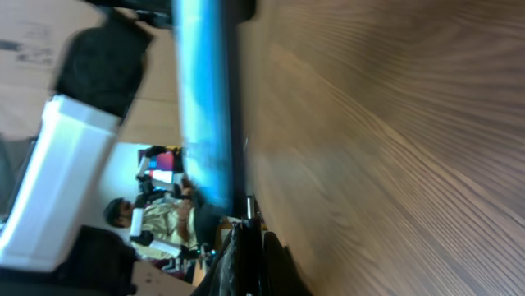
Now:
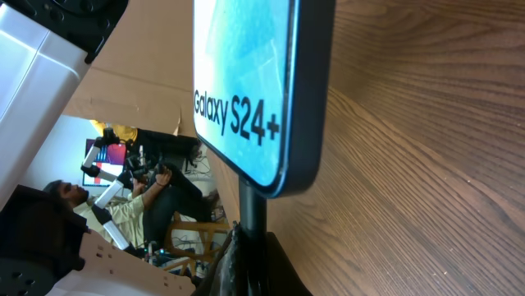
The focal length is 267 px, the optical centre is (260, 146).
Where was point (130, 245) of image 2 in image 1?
[182, 249]
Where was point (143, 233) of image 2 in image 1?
[195, 235]
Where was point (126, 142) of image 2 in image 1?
[172, 150]
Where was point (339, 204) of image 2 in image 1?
[375, 228]
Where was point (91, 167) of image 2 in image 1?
[144, 176]
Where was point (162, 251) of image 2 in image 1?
[213, 252]
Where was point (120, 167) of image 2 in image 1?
[169, 173]
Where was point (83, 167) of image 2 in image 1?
[137, 177]
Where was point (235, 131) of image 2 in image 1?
moved
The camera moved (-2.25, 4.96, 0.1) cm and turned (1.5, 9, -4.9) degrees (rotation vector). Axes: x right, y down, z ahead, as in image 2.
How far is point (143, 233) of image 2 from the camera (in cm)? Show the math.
Same point in image 1: (195, 235)
Lens distortion: small
With the camera's turn undone = (195, 235) rotated by (-1.5, -9, 4.9) degrees = (139, 240)
Disparity in y = 240 - 233 = 7 px, too small to triangulate
Depth by eye: about 185.3 cm
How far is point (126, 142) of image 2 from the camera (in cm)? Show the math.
Same point in image 1: (172, 150)
Lens distortion: small
With the camera's turn undone = (172, 150) rotated by (-1.5, -9, 4.9) degrees = (122, 148)
Disparity in y = 148 - 142 = 6 px, too small to triangulate
Depth by eye: about 249.4 cm
